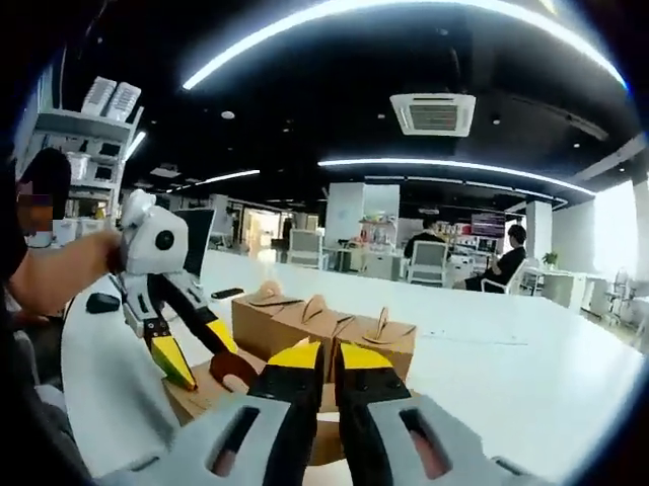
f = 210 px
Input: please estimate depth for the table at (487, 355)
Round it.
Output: 29 centimetres
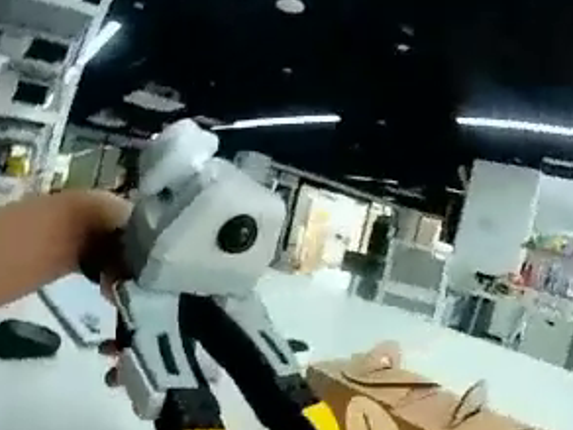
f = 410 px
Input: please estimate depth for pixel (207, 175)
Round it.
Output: 20 centimetres
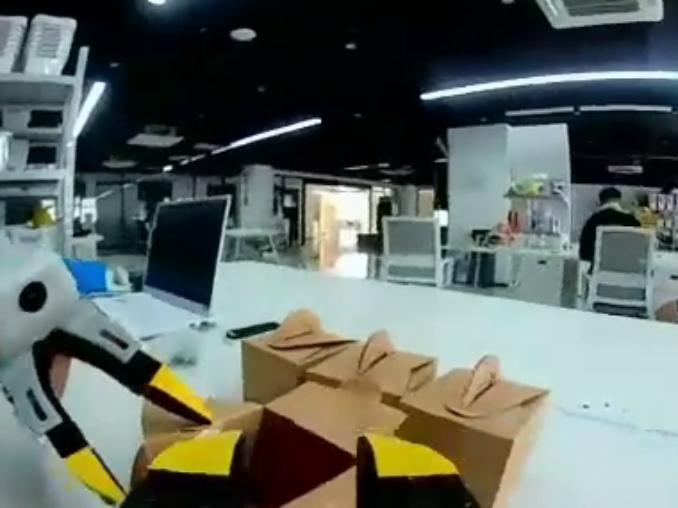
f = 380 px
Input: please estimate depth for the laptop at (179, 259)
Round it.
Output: 79 centimetres
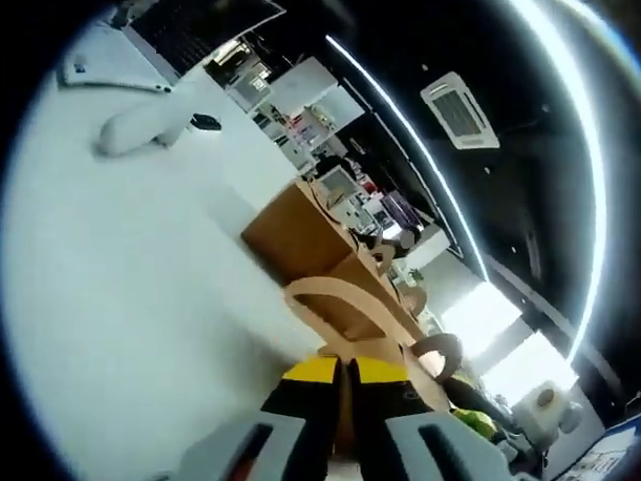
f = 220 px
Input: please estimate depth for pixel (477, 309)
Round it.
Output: 381 centimetres
